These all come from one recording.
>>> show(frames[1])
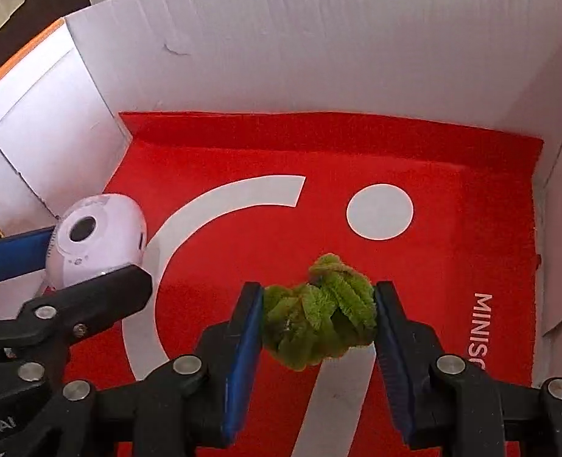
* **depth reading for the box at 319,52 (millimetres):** 156
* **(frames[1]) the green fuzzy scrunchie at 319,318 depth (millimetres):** 102
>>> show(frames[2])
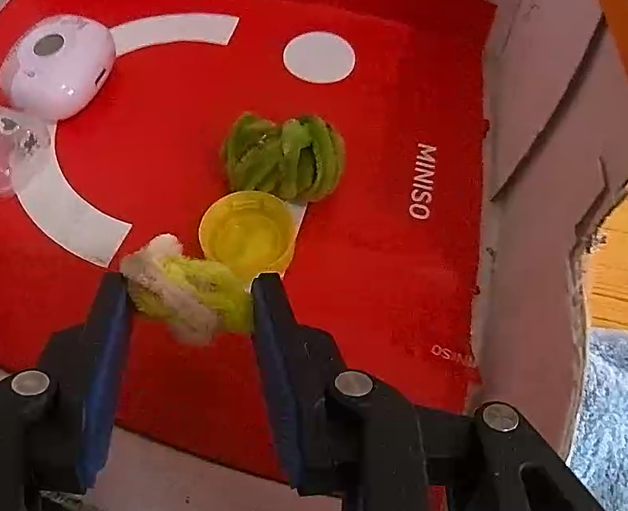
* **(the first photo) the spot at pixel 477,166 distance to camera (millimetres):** 169
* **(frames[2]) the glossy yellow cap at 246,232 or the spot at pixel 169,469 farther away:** glossy yellow cap at 246,232
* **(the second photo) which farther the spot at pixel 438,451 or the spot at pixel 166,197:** spot at pixel 166,197
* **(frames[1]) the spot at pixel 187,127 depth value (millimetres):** 222
